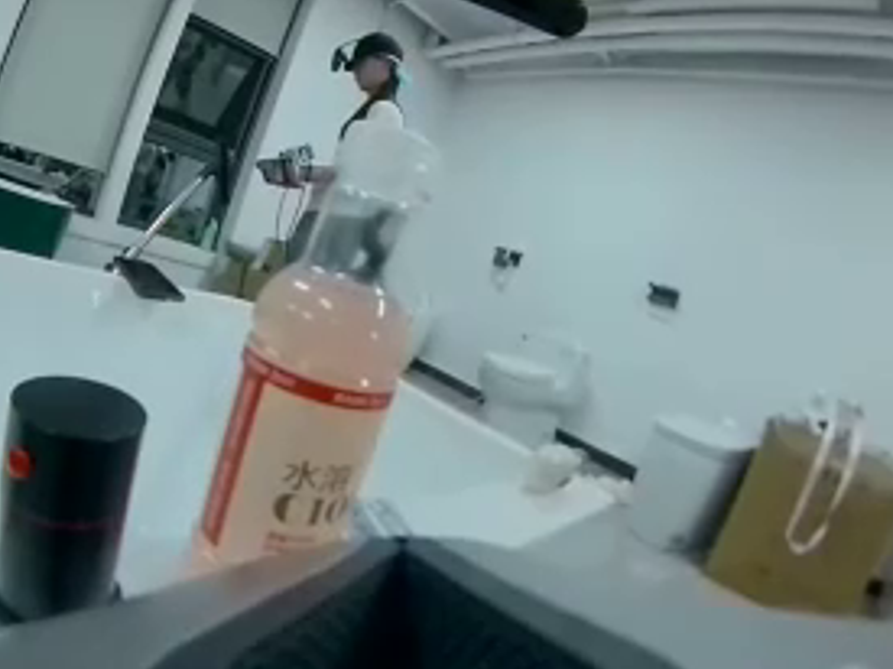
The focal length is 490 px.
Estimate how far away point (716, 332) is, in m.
2.24
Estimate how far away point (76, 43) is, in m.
2.39
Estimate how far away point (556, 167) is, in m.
3.10
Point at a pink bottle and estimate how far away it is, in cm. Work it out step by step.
Pixel: (326, 349)
Edges: (253, 337), (400, 375)
Apparent size = sqrt((400 - 253)^2 + (375 - 337)^2) = 152 px
Physical size: about 5.6 cm
Distance = focal length * physical size / apparent size = 490 * 5.6 / 152 = 18.1 cm
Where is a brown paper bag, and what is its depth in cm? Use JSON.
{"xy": [803, 553], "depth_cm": 119.0}
